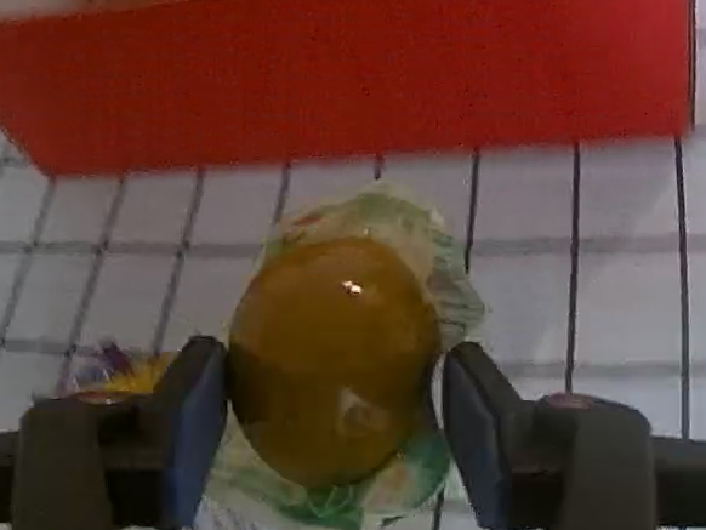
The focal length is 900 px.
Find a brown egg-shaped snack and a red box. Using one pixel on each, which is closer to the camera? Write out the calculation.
Brown egg-shaped snack: pixel (332, 338), depth ~ 13.0 cm
Red box: pixel (562, 38), depth ~ 27.9 cm
Comparison: 13.0 < 27.9
Answer: brown egg-shaped snack
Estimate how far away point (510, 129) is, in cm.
32.7
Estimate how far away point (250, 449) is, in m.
0.135
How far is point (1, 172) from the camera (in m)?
0.415
